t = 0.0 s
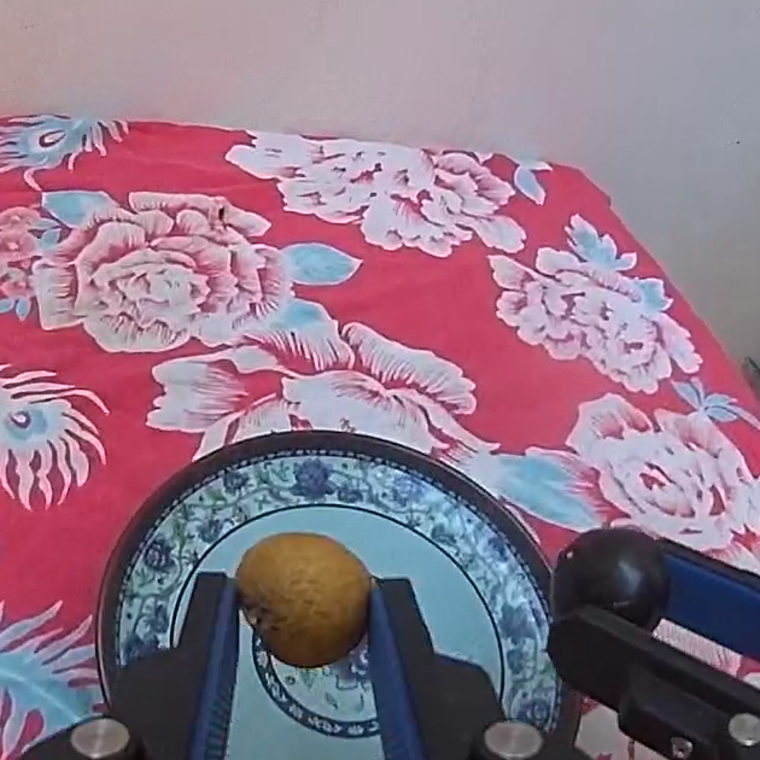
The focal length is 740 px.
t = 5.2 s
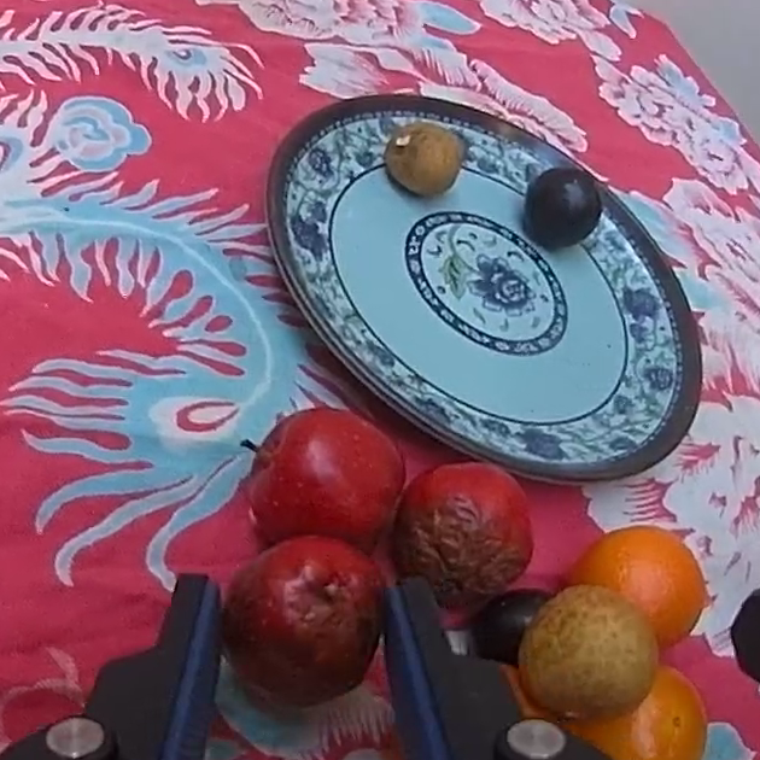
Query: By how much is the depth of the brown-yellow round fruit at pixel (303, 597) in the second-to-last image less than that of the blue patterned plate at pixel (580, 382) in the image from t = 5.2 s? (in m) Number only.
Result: 0.092
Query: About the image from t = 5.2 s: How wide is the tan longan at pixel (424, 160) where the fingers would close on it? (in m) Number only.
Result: 0.025
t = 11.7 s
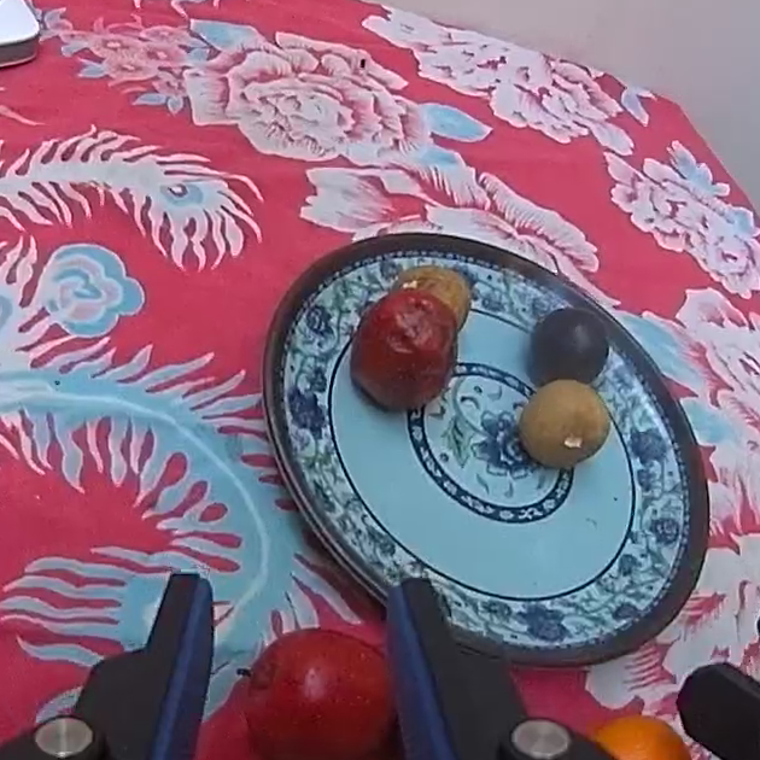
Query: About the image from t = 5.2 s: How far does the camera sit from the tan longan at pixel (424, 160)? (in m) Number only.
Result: 0.216
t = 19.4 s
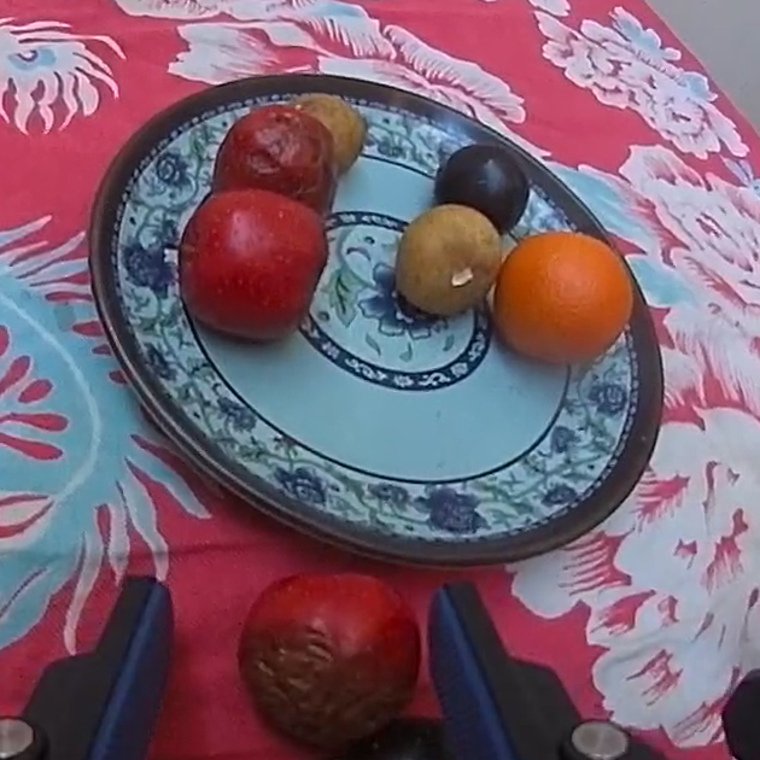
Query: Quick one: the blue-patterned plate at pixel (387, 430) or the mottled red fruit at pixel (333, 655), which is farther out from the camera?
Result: blue-patterned plate
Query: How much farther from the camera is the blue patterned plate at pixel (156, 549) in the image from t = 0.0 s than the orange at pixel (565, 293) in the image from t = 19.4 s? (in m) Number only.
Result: 0.057
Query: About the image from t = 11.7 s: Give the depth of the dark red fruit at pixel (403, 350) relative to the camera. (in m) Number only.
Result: 0.194
